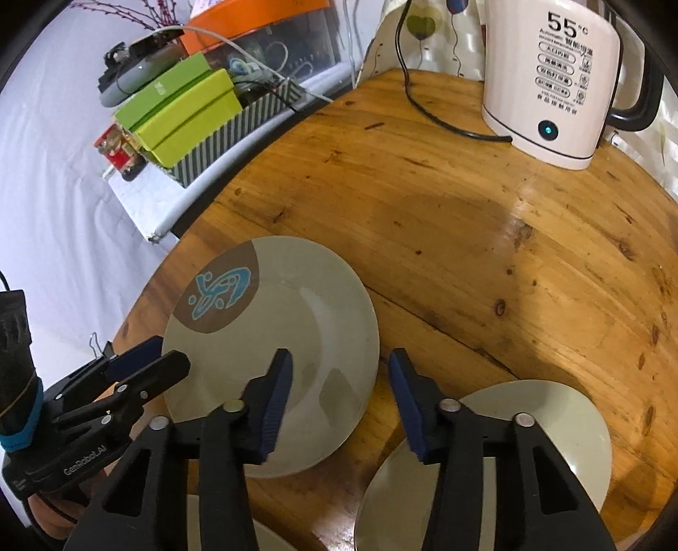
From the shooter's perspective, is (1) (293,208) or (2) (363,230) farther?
(1) (293,208)

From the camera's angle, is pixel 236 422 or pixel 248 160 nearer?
pixel 236 422

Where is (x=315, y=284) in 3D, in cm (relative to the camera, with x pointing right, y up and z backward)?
(-1.3, 0.2, -15.3)

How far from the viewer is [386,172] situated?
20.1 cm

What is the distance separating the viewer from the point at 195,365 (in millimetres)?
154

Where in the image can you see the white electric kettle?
[551, 80]

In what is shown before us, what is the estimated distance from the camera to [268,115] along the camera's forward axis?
0.308 meters

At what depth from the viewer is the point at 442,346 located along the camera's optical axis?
0.135 m

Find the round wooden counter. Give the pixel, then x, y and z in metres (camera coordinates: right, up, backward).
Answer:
(466,237), at (0.086, 0.034, -0.159)

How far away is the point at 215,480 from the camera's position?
0.045 metres

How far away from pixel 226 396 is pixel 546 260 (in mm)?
232

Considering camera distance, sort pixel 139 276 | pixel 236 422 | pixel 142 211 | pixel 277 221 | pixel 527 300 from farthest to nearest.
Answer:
1. pixel 139 276
2. pixel 142 211
3. pixel 277 221
4. pixel 527 300
5. pixel 236 422

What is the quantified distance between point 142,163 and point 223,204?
1.264ft

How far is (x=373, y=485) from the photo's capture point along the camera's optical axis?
9.5cm

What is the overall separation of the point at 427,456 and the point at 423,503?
66 millimetres

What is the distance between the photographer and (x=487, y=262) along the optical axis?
14.8 cm

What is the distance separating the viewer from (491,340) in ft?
0.420

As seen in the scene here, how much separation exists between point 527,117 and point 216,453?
0.302m

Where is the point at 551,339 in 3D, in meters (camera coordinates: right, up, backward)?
(0.129, -0.031, -0.117)
